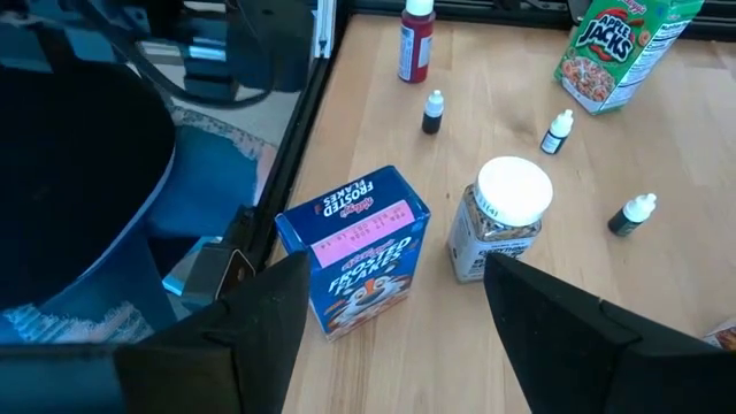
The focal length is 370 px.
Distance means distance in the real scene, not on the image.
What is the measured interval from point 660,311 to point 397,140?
26.7 centimetres

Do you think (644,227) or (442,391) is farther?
(644,227)

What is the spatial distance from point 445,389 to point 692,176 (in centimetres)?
32.1

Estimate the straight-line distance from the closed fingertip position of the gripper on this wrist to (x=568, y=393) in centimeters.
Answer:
5.1

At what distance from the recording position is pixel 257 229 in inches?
12.72

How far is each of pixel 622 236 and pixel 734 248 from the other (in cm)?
9.0

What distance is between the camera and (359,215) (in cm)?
19.1

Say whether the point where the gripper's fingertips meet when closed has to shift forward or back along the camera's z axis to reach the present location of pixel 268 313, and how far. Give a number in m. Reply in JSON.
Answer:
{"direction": "back", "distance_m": 0.037}

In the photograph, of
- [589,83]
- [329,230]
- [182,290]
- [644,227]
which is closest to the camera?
[329,230]

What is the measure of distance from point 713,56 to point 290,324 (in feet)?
2.04

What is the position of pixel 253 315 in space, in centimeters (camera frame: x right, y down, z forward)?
(-2.0, 2.0, 6.7)

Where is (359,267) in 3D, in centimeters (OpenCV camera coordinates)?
(-0.3, 3.3, 20.3)

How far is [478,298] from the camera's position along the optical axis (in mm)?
295

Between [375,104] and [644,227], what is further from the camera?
[375,104]

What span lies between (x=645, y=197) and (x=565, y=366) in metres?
0.29

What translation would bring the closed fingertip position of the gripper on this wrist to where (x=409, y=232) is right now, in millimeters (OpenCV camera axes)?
(13, -4, 94)

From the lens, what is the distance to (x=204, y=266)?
253mm

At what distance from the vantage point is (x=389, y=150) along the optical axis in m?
0.38

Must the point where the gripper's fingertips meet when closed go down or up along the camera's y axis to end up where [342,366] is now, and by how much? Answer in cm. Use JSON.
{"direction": "down", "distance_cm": 9.7}

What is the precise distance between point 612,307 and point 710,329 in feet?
1.00

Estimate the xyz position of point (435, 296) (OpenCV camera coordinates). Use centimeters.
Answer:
(5.5, 7.2, 29.7)

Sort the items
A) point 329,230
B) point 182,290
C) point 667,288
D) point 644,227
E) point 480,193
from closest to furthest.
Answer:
point 329,230, point 480,193, point 182,290, point 667,288, point 644,227

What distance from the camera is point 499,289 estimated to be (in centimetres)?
9.6

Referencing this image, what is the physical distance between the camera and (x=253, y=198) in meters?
0.35

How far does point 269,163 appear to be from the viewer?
1.227 feet

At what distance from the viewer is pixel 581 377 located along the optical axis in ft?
0.22

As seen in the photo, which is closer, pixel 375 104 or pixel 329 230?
pixel 329 230
